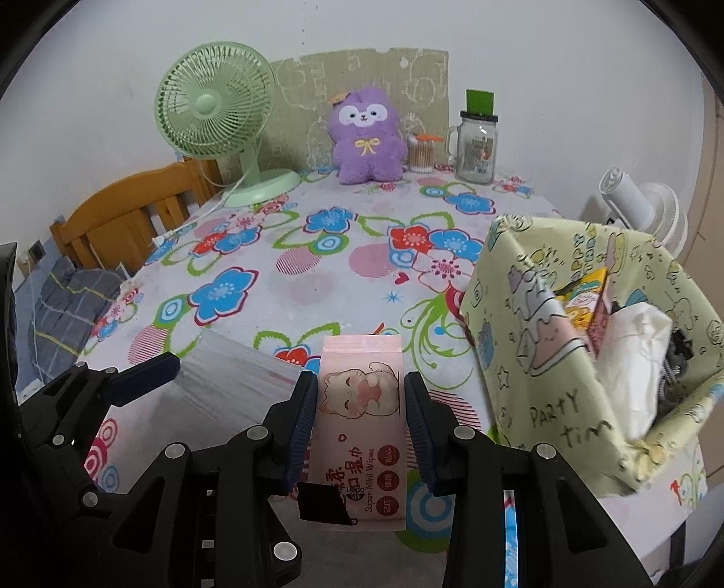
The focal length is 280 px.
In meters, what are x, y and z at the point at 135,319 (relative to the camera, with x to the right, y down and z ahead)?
(-0.278, 0.011, 0.265)

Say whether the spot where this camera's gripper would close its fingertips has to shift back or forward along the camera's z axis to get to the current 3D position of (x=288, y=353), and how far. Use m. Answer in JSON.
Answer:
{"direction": "forward", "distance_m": 0.086}

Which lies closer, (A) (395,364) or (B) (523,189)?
(A) (395,364)

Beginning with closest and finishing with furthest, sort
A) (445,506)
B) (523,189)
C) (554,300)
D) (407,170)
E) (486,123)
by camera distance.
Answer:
(554,300), (445,506), (486,123), (523,189), (407,170)

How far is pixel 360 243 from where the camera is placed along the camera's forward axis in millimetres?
321

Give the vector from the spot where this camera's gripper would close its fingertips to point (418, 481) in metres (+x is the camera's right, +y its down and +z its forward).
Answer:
(0.033, 0.063, 0.009)

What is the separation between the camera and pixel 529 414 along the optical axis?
108 millimetres

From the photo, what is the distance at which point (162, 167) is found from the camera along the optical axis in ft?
1.779

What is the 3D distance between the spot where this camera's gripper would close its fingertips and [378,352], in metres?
0.018

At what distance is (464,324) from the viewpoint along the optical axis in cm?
22.0

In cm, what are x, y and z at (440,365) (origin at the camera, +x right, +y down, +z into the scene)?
(5.9, 4.1, 19.5)

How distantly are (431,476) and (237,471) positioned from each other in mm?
54

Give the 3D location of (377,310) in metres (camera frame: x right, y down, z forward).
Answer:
(0.015, 0.000, 0.240)

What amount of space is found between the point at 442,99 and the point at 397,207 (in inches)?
13.12

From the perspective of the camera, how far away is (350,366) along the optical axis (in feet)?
0.415

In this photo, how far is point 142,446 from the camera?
6.03 inches

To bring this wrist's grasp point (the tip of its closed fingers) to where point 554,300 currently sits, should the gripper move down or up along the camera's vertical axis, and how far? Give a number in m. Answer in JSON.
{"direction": "up", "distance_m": 0.041}

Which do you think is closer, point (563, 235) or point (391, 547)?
point (391, 547)

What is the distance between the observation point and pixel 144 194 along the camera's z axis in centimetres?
56.5

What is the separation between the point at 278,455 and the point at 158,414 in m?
0.184

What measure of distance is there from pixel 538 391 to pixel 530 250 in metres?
0.099

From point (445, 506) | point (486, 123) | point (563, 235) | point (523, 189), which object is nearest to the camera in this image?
point (445, 506)

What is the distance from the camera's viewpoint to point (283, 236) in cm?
35.3

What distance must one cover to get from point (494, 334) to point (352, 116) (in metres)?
0.474

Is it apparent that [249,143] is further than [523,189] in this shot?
No

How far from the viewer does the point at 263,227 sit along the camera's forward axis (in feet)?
1.258

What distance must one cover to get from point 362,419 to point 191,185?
0.719 m
